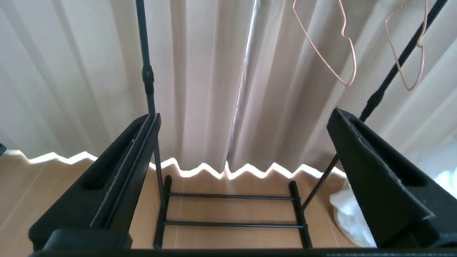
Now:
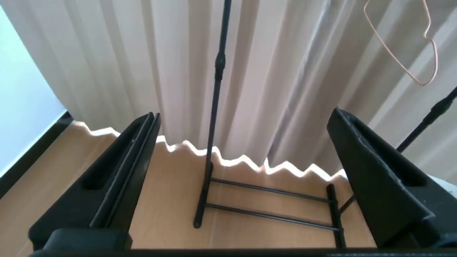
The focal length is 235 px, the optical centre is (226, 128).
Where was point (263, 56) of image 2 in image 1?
[201, 61]
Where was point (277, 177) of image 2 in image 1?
[239, 181]
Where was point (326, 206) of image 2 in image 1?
[290, 204]
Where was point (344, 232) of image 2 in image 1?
[308, 228]
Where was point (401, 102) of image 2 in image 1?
[346, 94]
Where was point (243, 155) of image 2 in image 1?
[203, 163]
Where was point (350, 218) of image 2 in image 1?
[314, 213]
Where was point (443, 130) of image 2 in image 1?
[386, 118]
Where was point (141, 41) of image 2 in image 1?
[65, 57]
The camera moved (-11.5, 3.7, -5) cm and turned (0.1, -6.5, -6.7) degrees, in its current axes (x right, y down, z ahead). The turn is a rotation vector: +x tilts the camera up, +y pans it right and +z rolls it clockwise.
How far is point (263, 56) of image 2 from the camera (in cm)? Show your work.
In image 1: (201, 61)
Lens distortion: small
With the camera's turn undone = (201, 61) rotated by (-0.1, 6.5, 6.7) degrees = (236, 61)
Disparity in x = 236 - 263 = -27 px
Pixels from centre = 236 - 226 = 10 px
Depth = (focal length * move right - pixels from centre * move ahead) / disparity = (235 * (-11.5) - 10 * (-5)) / (-27) = (-2702.5 - (-50)) / (-27) = -2652.5 / (-27) = 98.2 cm
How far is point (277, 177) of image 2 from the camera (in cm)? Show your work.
In image 1: (239, 181)
Lens distortion: small
With the camera's turn undone = (239, 181) rotated by (-0.1, 6.5, 6.7) degrees = (260, 185)
Disparity in x = 260 - 277 = -17 px
Pixels from centre = 260 - 226 = 34 px
Depth = (focal length * move right - pixels from centre * move ahead) / disparity = (235 * (-11.5) - 34 * (-5)) / (-17) = (-2702.5 - (-170)) / (-17) = -2532.5 / (-17) = 149.0 cm
